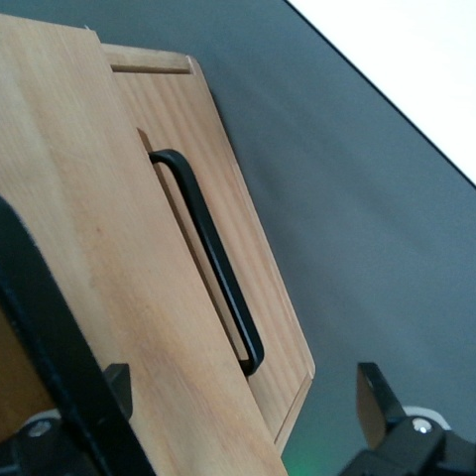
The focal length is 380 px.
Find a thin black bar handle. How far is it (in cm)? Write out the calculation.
Pixel: (173, 159)
Edge pixels: (164, 150), (259, 365)
Apparent size = sqrt((259 - 164)^2 + (365 - 150)^2) = 235 px
True size: about 15.9 cm
Depth = focal length * true size / apparent size = 380 * 15.9 / 235 = 25.7 cm
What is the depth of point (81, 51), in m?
0.173
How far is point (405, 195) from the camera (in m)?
0.314
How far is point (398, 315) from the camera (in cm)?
35.6
